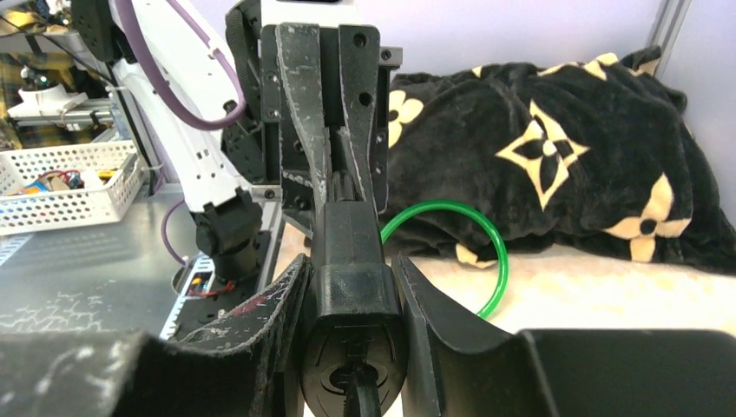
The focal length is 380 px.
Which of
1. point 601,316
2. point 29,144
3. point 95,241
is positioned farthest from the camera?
point 29,144

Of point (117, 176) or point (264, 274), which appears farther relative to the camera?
point (117, 176)

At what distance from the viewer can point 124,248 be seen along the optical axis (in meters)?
0.66

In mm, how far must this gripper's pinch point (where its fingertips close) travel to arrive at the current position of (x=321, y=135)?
59

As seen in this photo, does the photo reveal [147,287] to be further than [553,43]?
No

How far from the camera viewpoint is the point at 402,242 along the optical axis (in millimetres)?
595

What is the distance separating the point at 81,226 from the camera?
71.4 centimetres

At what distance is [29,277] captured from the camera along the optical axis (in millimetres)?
609

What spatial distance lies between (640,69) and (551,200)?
36.4 centimetres

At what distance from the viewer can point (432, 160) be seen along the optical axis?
0.55m

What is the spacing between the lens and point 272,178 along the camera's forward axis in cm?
21.1

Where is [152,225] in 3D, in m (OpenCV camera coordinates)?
(-0.413, 0.027, 0.714)

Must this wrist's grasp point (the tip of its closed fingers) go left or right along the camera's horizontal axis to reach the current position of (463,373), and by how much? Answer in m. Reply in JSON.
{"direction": "right", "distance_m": 0.018}

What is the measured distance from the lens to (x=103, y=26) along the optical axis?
38.8 cm

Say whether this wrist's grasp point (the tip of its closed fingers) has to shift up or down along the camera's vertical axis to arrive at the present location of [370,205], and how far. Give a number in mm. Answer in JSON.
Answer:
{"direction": "up", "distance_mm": 22}

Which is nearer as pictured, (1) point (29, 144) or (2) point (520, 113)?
(2) point (520, 113)

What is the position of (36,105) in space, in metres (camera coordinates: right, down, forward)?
(-1.005, -0.320, 1.125)

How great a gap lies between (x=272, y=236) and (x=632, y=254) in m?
0.59

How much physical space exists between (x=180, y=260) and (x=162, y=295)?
0.07 meters

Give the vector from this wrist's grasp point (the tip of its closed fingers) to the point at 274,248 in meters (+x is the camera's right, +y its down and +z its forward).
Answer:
(-0.157, 0.044, 0.497)

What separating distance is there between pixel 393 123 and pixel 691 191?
1.461 ft

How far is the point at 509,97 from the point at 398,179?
8.49 inches

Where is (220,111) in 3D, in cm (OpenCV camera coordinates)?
(-13.5, -9.1, 34.2)

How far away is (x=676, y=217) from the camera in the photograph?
1.780 feet

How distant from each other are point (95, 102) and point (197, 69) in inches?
45.13

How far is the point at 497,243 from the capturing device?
0.54 metres

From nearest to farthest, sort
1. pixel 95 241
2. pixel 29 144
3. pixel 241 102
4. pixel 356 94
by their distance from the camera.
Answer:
pixel 356 94 < pixel 241 102 < pixel 95 241 < pixel 29 144
